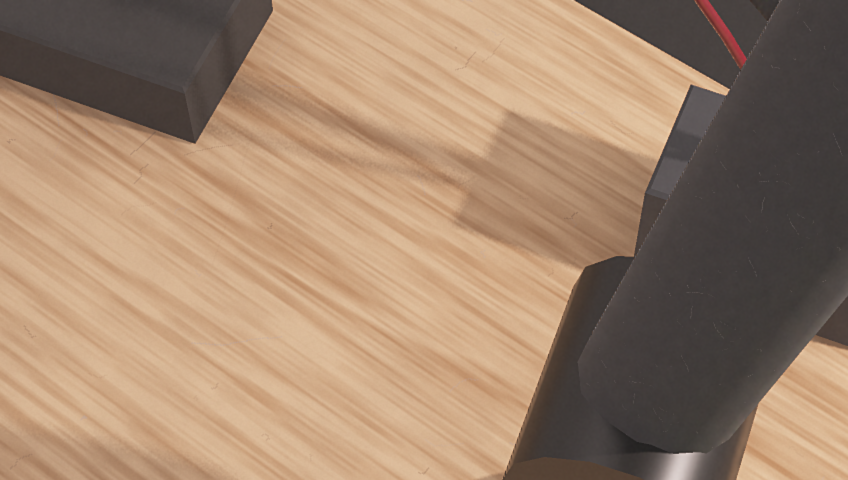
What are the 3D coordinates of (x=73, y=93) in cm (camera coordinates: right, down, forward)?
(-18.2, -7.6, 93.4)

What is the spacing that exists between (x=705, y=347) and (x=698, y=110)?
0.324 meters

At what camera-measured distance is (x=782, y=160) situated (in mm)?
454

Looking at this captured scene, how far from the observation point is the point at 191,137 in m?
0.922

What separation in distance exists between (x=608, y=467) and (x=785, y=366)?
73 mm

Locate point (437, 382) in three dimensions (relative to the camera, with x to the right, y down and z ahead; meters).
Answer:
(0.006, 0.068, 0.856)

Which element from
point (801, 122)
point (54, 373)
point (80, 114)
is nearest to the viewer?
point (801, 122)

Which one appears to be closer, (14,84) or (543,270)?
(543,270)

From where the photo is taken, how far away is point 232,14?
3.001ft

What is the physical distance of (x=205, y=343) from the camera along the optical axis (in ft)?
2.849

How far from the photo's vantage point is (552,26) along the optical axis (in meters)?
0.966

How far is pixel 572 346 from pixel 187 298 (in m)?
0.295

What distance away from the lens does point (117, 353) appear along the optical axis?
2.841ft

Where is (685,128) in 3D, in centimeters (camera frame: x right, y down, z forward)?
(12.2, -5.2, 84.0)

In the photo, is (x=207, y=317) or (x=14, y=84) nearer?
(x=207, y=317)

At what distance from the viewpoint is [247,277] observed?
34.93 inches

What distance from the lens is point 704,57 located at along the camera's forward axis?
6.421 ft

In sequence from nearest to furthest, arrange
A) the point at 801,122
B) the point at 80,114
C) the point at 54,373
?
the point at 801,122
the point at 54,373
the point at 80,114

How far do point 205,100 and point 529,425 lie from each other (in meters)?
0.351

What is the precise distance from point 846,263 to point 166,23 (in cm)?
50.1

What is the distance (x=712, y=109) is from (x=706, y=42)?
114.6cm

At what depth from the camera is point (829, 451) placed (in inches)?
32.89
